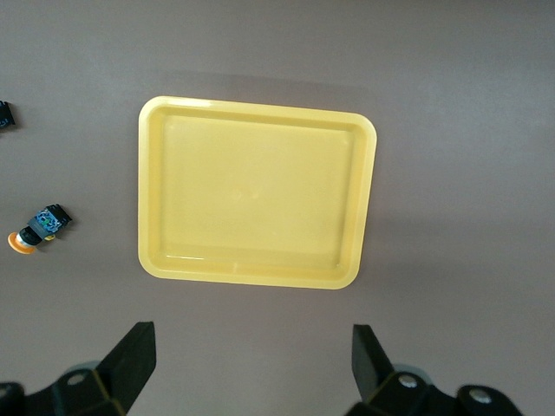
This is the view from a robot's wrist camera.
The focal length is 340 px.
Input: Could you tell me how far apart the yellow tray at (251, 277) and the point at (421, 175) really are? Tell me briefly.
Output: It's about 0.306 metres.
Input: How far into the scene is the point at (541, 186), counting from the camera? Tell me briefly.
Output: About 0.531 metres.
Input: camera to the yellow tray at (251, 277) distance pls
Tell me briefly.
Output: 0.514 metres, roughly.
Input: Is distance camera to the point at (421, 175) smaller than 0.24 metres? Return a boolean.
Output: False
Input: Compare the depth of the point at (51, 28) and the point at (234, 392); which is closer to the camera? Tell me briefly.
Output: The point at (51, 28), I think.
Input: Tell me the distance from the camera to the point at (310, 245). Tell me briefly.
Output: The camera is 0.535 metres from the point at (310, 245).
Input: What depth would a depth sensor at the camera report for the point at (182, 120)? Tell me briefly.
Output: Its depth is about 0.493 metres.
